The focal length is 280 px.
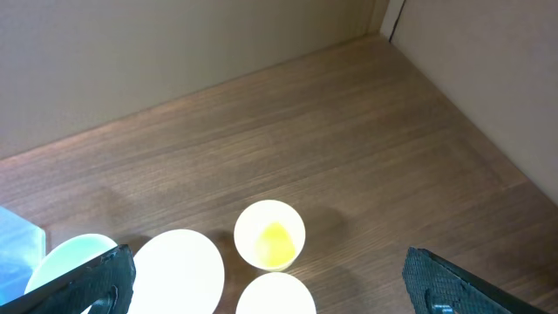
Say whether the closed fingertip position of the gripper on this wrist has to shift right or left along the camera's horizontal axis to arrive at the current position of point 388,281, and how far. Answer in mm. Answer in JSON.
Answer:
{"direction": "right", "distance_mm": 140}

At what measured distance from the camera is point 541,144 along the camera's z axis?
38.8 centimetres

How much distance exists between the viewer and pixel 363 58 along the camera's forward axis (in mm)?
571

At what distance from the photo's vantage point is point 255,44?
51.8cm

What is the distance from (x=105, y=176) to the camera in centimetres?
46.0

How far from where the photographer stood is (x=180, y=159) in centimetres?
46.8

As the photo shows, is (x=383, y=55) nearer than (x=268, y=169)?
No

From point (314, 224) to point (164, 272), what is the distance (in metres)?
0.209

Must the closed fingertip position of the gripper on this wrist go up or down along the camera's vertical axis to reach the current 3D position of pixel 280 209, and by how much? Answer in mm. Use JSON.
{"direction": "down", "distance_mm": 29}

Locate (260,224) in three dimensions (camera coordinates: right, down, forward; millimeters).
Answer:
(-21, 88, 364)

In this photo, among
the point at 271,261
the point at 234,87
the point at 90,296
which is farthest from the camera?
the point at 234,87

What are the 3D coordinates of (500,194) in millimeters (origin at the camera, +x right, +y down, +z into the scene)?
(322, 55, 402)

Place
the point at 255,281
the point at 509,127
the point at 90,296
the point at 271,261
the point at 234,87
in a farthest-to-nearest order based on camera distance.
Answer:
the point at 234,87, the point at 509,127, the point at 271,261, the point at 255,281, the point at 90,296

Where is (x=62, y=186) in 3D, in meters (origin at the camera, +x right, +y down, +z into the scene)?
(-0.348, 0.049, 0.455)

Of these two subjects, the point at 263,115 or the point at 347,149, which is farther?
the point at 263,115

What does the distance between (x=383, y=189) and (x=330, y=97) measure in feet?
0.649

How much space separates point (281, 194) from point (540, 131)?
1.211 ft

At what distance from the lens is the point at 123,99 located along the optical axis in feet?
1.629

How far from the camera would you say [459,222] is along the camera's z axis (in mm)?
384

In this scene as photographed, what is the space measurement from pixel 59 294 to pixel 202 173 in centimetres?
39.6

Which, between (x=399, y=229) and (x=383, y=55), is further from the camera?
(x=383, y=55)

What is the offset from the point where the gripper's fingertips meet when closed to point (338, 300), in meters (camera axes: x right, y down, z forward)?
(0.076, 0.141, 0.248)

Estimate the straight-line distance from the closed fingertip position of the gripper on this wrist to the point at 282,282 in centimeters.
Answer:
21.5

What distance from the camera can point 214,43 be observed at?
0.483 meters

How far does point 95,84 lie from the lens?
45.3 centimetres

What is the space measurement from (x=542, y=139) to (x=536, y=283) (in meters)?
0.190

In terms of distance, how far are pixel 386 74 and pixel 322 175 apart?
0.257 metres
